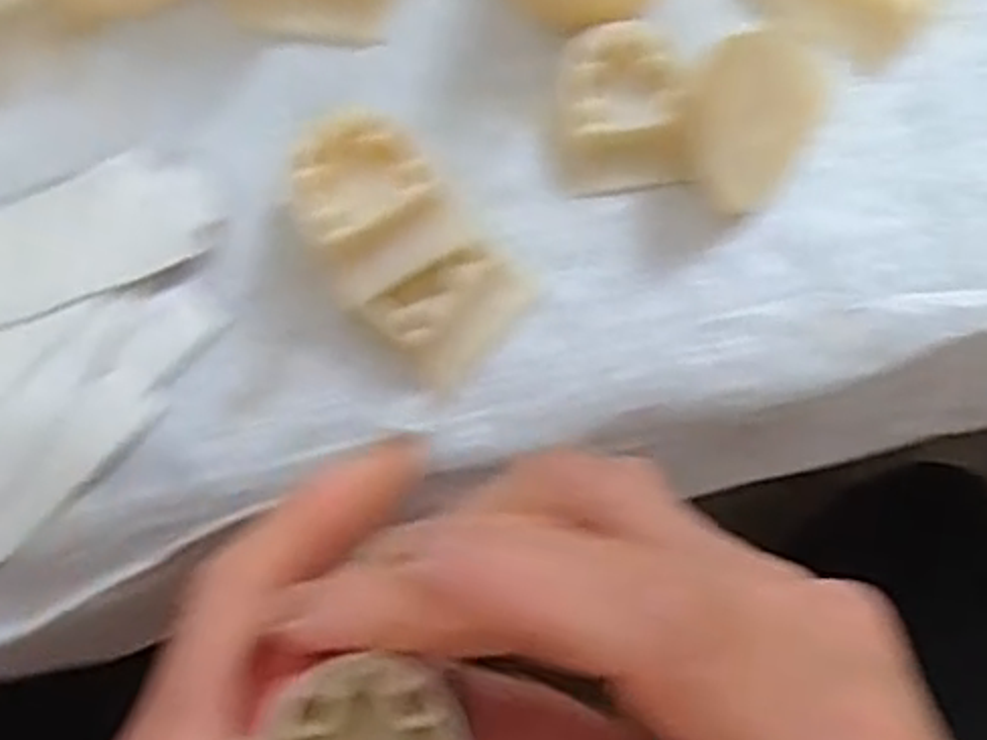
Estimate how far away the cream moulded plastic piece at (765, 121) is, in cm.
28.4
